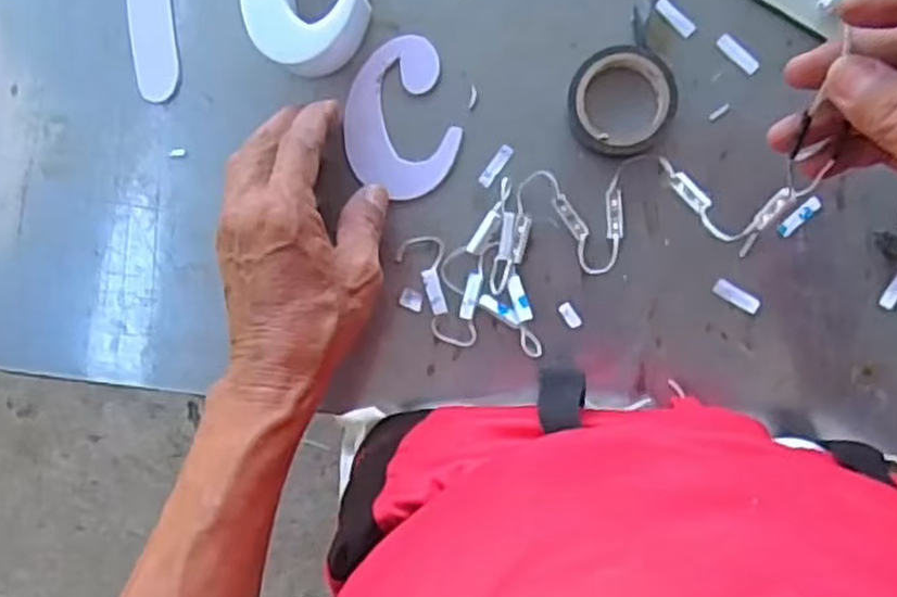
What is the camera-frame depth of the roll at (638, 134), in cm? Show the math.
Edges: (623, 45), (623, 157)
Real span across the view ≈ 6.1 cm
Apparent span = 157 − 45 = 112 px
Focal length ≈ 860 px
Distance = focal length × real span / apparent span = 860 × 6.1 / 112 = 46.8 cm
